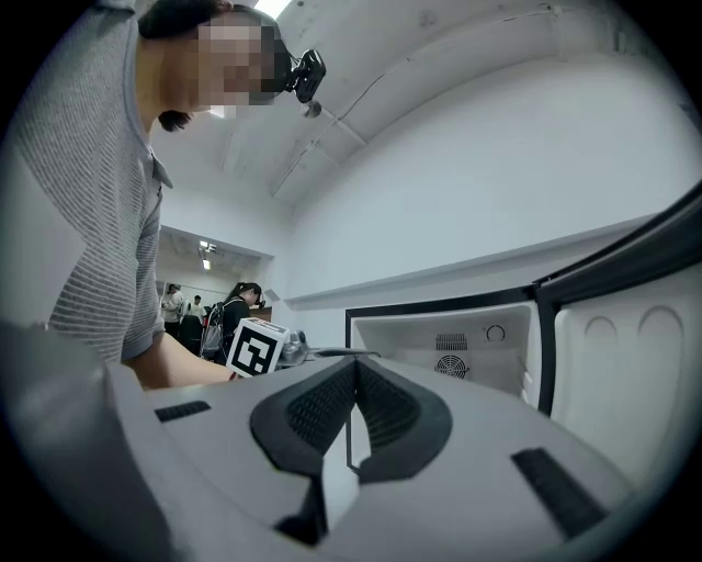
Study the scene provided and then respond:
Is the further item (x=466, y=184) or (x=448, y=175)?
(x=448, y=175)

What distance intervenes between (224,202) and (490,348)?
9.605 ft

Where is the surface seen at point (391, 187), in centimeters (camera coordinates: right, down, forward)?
(30.3, -71.7, 120.5)

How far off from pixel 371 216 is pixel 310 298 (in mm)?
1165

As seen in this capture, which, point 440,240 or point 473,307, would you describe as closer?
point 473,307

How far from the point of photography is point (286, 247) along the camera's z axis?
8.131ft

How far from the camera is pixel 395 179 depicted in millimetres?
1190

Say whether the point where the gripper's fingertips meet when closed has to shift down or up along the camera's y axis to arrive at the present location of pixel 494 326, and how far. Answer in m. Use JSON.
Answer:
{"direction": "down", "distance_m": 0.074}

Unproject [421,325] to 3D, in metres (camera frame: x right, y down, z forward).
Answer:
(0.216, 0.151, 0.487)

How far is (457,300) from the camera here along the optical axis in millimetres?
248

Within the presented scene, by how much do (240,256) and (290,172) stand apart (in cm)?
378.2

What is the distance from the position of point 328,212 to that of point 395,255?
110.2 cm

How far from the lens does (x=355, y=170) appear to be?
160.1 cm

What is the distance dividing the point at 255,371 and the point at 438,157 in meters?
1.419

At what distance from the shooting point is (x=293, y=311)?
7.407 feet

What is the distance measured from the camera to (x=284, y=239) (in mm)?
2472

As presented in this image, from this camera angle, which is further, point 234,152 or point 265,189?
point 265,189

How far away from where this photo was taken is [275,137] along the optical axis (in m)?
1.624

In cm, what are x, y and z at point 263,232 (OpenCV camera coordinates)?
(-132.1, -67.2, 224.6)

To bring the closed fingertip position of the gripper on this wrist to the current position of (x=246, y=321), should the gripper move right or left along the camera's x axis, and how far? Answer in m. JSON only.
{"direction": "left", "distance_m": 0.123}

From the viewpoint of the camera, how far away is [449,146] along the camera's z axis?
34.58 inches

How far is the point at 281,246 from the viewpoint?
7.919 feet

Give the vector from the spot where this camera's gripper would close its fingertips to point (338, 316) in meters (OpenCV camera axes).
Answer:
(-0.131, 0.321, 1.443)

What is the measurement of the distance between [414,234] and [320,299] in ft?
4.003

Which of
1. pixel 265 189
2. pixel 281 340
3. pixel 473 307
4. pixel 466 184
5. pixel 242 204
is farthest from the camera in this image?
pixel 265 189

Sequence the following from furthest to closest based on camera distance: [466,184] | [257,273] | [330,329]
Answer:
[257,273], [330,329], [466,184]

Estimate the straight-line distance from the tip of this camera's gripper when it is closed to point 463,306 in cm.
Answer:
23.0
